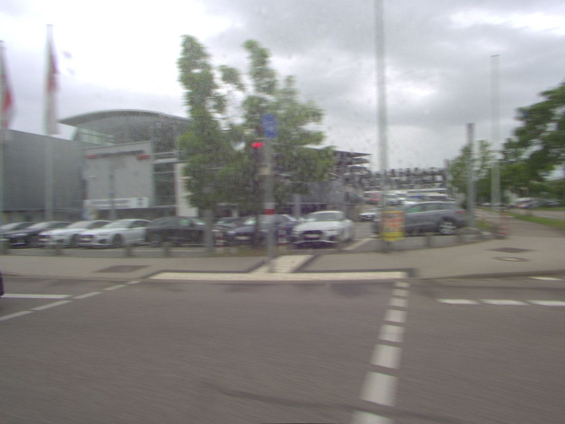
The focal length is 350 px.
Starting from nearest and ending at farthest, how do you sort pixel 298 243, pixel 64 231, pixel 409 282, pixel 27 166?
pixel 409 282 → pixel 298 243 → pixel 64 231 → pixel 27 166

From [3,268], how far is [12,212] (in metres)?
47.1

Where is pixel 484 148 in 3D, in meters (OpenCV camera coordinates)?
(17.57, -5.34, 29.44)

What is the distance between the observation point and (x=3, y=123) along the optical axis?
15756mm

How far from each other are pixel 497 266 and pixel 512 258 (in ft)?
5.49

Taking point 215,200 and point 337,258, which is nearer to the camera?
point 337,258

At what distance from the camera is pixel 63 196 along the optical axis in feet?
161

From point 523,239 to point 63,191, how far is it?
53525mm

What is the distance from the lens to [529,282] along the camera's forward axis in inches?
263

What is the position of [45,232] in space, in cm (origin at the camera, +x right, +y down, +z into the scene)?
(-1175, 99, 1777)

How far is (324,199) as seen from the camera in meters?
53.2

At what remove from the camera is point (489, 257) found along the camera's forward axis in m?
9.27

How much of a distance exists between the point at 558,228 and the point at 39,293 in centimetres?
2320

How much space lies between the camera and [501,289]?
612 cm

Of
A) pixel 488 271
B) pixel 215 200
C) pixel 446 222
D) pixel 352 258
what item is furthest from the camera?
pixel 446 222

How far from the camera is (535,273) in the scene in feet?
23.9

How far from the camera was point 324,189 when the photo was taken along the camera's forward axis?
52.7m

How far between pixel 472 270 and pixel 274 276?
452 cm

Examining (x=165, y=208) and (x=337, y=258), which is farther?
(x=165, y=208)

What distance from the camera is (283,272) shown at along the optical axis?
8.37m

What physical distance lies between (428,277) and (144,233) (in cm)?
1525

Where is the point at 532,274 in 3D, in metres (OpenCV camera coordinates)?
(5.45, 1.31, 7.29)
